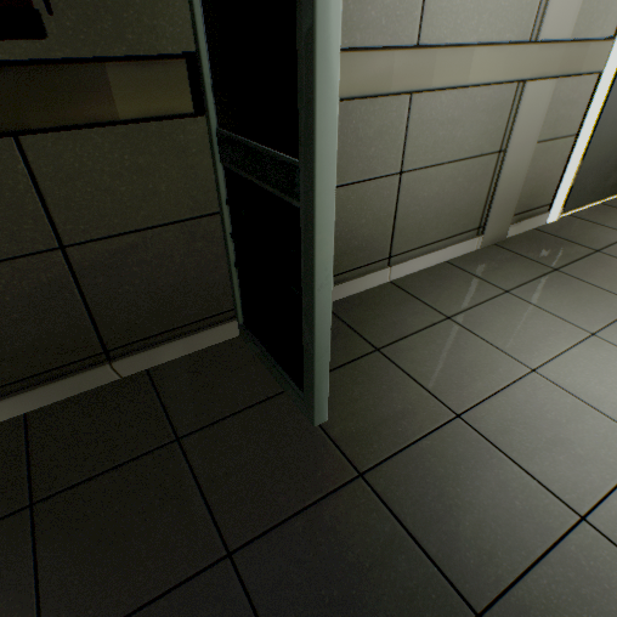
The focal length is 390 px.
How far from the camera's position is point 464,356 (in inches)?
73.4

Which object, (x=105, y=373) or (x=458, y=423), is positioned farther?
(x=105, y=373)

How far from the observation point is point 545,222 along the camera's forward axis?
3203 millimetres

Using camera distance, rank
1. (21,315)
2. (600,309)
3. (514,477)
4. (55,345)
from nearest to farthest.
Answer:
(514,477) → (21,315) → (55,345) → (600,309)

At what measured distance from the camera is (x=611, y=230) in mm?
3095

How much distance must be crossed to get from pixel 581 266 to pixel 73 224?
289 centimetres

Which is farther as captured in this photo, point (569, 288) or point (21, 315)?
point (569, 288)

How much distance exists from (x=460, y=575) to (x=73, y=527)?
3.93ft

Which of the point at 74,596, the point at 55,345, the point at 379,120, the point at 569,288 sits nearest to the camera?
the point at 74,596

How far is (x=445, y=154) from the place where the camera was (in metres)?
2.24

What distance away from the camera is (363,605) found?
101 cm

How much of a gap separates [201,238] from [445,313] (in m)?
1.35

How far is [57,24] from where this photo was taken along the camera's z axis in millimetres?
1158

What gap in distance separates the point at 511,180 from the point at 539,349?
4.28ft

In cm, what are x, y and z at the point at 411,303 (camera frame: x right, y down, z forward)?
(59, -2, 226)

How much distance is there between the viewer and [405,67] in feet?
5.88

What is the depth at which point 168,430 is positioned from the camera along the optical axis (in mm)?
1504

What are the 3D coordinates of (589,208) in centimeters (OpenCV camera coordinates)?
(245, -86, 349)

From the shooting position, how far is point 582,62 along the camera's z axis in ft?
8.00

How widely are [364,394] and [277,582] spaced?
805 mm

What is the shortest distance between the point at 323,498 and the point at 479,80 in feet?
6.93

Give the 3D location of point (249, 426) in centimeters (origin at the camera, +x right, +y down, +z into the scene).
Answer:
(-24, 48, 152)

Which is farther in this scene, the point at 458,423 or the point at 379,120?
the point at 379,120
